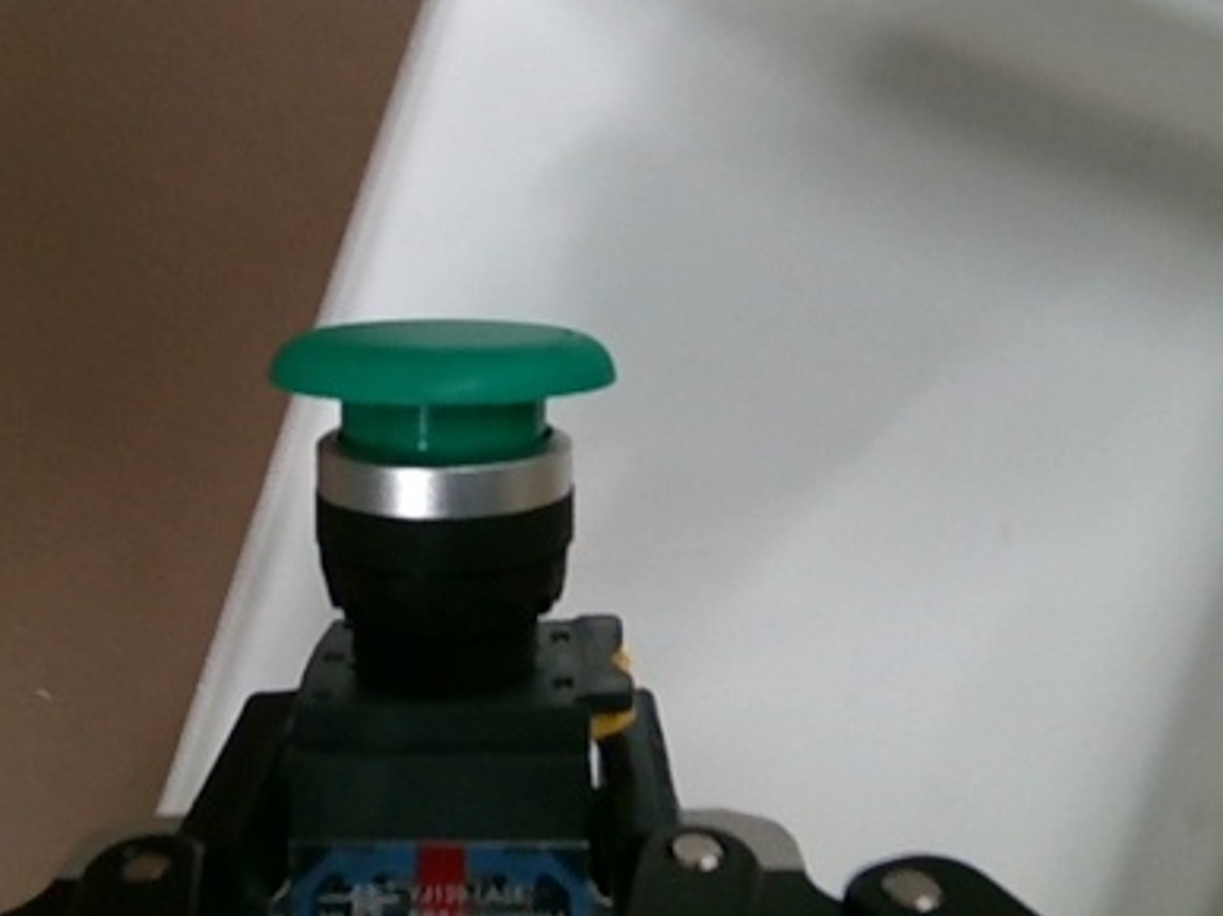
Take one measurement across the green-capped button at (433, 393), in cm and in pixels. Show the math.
True size ≈ 2.9 cm
Edges: (295, 393), (576, 393)
Apparent size = 576 − 295 = 281 px
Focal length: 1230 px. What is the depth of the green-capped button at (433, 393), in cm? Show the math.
Distance from the camera = focal length × true size / apparent size = 1230 × 2.9 / 281 = 12.7 cm
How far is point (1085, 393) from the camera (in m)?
0.224
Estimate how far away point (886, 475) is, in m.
0.222
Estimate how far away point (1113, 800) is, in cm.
23.1
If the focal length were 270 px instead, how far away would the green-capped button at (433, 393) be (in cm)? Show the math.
Distance from the camera = focal length × true size / apparent size = 270 × 2.9 / 281 = 2.8 cm
